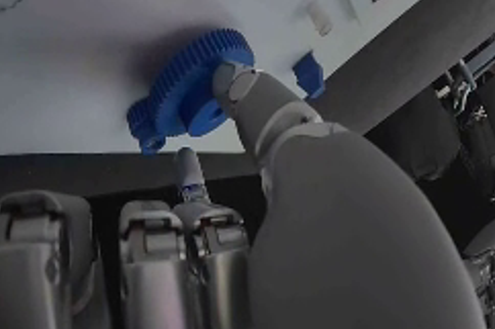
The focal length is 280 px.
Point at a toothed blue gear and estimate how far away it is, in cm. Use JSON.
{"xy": [181, 99], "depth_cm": 12.9}
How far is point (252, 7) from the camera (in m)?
0.13
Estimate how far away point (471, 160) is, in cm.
211.5
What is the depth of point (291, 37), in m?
0.17
